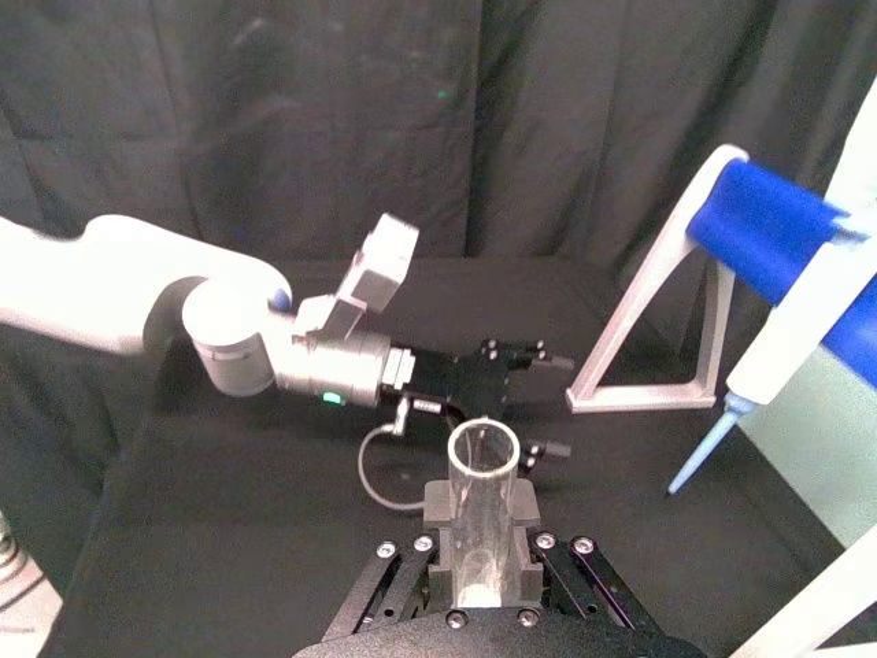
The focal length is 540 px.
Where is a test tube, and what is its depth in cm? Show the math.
Location: (483, 446)
Edge pixels: (452, 512), (511, 512)
Apparent span = 511 - 452 = 59 px
Physical span ≈ 1.5 cm
Depth = focal length × physical span / apparent span = 540 × 1.5 / 59 = 13.7 cm
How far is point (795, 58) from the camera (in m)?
0.649
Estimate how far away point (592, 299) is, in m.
0.774
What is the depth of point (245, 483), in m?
0.465
